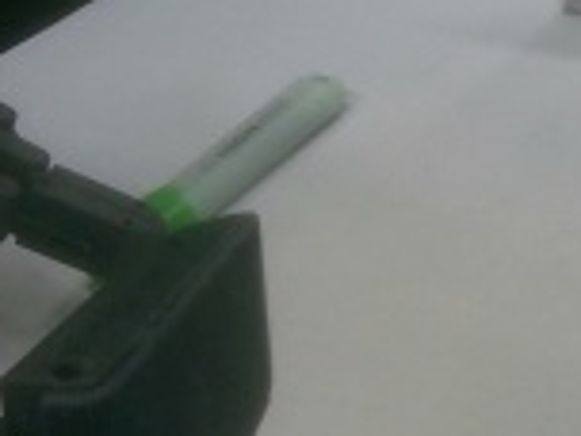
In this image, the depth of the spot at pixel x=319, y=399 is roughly 9.3in.
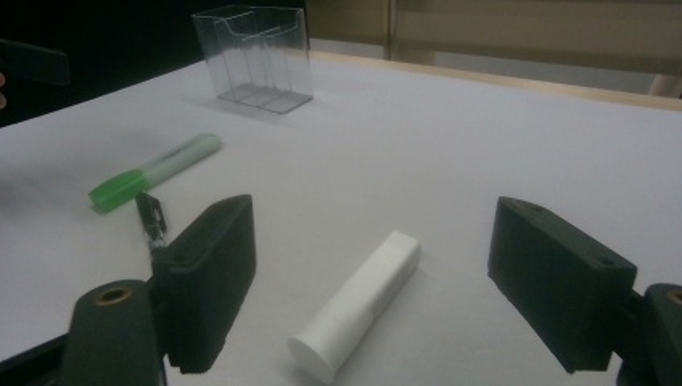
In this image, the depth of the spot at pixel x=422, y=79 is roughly 18.3in.
